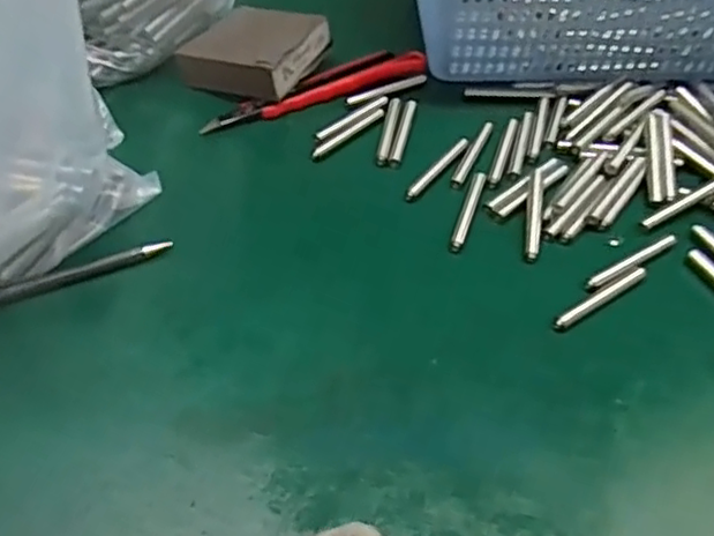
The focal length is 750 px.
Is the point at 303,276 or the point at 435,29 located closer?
the point at 303,276

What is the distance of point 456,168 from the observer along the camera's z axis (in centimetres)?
44.7

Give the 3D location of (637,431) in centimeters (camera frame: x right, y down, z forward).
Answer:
(12.3, 7.2, 33.7)

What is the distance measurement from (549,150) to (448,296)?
0.13 metres

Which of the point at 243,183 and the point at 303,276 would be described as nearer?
the point at 303,276

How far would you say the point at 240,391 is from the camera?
35.2 centimetres

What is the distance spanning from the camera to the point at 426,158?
1.494 feet

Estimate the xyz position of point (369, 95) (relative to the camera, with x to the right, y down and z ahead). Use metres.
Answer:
(0.008, -0.113, 0.494)

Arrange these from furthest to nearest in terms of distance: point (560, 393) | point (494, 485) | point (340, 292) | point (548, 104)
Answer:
point (548, 104), point (340, 292), point (560, 393), point (494, 485)

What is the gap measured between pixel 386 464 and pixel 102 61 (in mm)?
343

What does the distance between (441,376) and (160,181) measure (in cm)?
21.0

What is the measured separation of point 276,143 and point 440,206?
115mm

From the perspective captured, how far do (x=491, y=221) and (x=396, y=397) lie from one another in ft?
0.41

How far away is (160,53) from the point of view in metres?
0.51

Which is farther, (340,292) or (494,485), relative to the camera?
(340,292)

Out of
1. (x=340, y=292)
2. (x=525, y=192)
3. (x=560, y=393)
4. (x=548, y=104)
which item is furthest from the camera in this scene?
(x=548, y=104)

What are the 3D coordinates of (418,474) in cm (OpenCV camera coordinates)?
(2.6, 8.8, 32.4)

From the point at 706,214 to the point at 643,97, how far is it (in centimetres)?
9.3

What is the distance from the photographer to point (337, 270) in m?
0.40

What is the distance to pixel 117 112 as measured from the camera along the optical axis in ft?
1.64

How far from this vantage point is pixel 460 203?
1.420ft

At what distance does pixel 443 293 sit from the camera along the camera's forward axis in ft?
1.29

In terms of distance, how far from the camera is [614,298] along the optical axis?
1.251 ft
